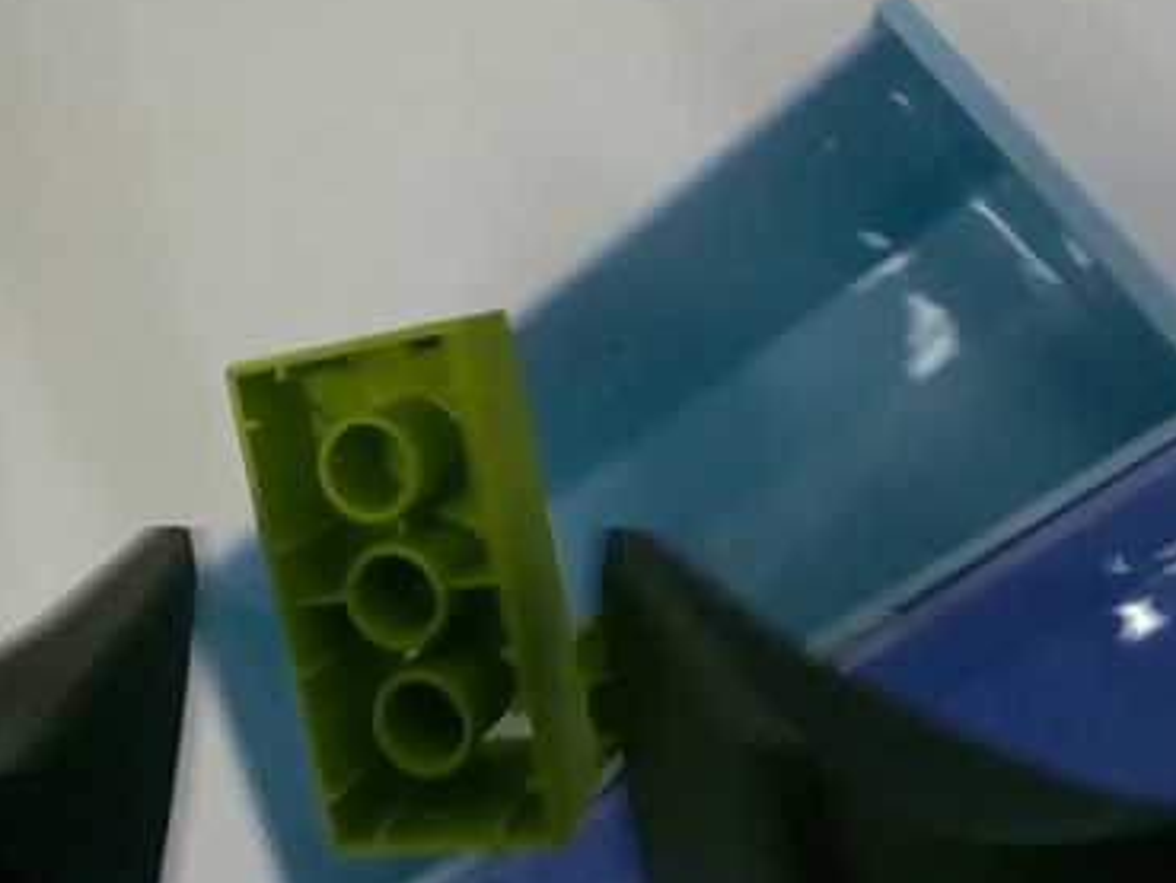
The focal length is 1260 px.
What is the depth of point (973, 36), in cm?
25.2
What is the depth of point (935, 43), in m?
0.180
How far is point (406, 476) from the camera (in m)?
0.136
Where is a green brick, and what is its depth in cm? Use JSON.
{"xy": [387, 447], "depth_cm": 13.8}
